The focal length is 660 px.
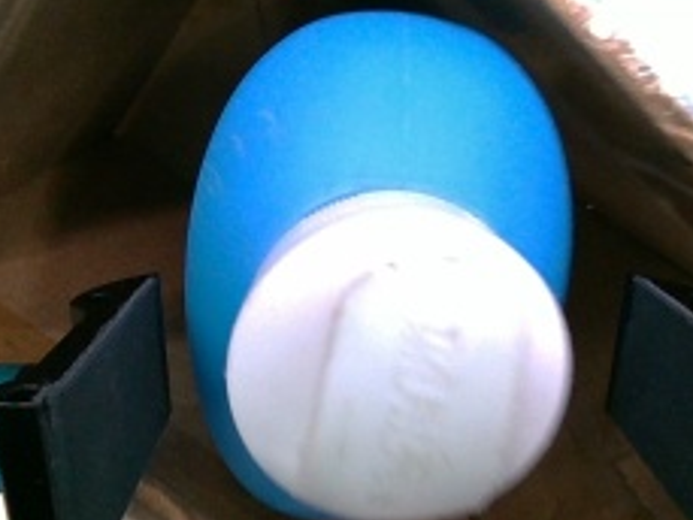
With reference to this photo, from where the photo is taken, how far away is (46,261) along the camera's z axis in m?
0.148

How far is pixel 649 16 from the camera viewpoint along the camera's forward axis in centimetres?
23.9

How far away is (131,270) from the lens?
0.170 m

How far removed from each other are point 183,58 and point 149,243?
8.3 cm

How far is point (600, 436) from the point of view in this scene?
6.10 inches

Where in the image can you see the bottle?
[379, 167]

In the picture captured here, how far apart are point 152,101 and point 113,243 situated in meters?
0.086

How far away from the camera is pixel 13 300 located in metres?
0.129

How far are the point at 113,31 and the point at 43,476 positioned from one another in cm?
12.2

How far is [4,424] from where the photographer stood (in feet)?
0.216

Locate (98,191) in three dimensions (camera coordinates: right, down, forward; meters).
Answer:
(-0.074, -0.020, 0.194)

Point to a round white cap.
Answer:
[397,370]

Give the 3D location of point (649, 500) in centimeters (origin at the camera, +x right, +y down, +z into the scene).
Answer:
(6.5, 5.2, 13.9)

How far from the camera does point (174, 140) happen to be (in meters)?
0.245

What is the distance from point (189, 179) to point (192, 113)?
0.025 metres

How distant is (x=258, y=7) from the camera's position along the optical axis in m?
0.234
